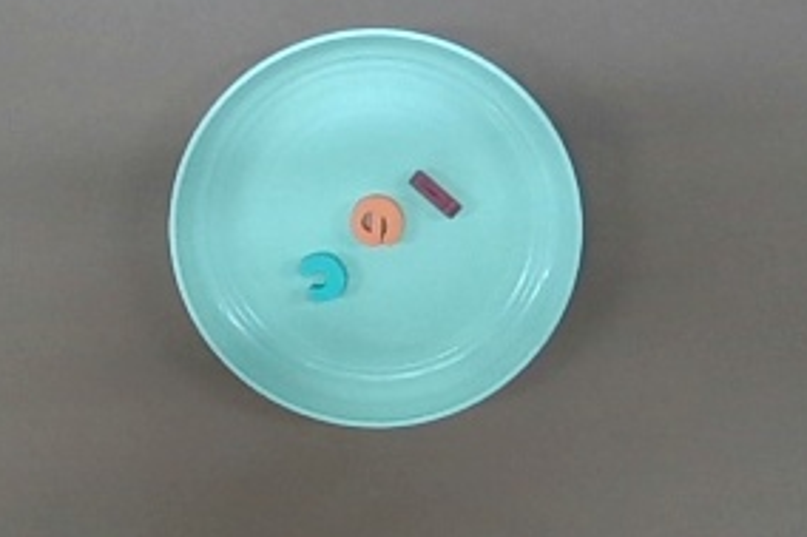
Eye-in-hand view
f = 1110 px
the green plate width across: 20cm
